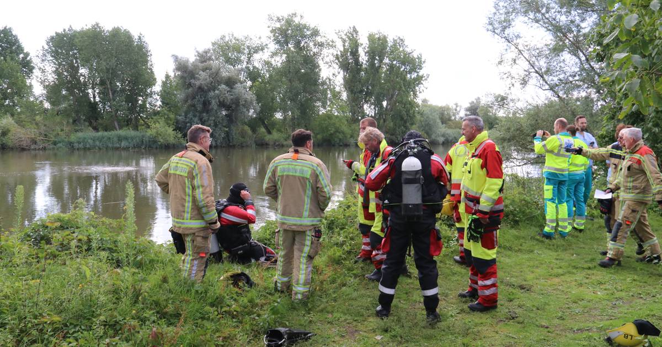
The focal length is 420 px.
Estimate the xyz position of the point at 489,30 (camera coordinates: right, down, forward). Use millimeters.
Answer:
(7607, -6890, 20250)

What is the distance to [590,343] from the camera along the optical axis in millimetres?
3703

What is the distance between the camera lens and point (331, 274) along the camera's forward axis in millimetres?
5617

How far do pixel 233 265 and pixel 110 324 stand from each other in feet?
8.64

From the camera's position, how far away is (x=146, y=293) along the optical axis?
158 inches

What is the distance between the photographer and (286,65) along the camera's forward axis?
160 feet

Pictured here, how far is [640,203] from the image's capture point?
19.5 feet

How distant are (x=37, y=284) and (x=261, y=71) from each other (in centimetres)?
5379

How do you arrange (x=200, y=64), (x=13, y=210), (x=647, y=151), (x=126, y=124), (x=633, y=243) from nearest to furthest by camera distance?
(x=647, y=151)
(x=633, y=243)
(x=13, y=210)
(x=200, y=64)
(x=126, y=124)

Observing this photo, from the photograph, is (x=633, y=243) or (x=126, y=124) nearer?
(x=633, y=243)

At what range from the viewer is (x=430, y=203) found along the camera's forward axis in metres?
4.30

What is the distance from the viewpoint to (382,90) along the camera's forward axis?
5097cm

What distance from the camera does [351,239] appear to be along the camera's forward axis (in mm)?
6953

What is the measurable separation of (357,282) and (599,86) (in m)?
16.5

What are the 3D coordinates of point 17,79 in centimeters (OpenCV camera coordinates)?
(-3480, -1044, 4669)

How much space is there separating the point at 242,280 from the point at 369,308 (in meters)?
1.53

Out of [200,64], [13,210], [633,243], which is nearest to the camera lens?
[633,243]

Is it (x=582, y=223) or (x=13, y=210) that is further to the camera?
(x=13, y=210)

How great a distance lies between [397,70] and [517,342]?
1974 inches

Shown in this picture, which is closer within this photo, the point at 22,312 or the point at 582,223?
the point at 22,312

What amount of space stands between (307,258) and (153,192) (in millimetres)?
14083

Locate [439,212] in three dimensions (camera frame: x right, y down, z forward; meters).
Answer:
(1.17, 0.43, 4.55)

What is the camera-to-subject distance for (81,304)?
3.65 m
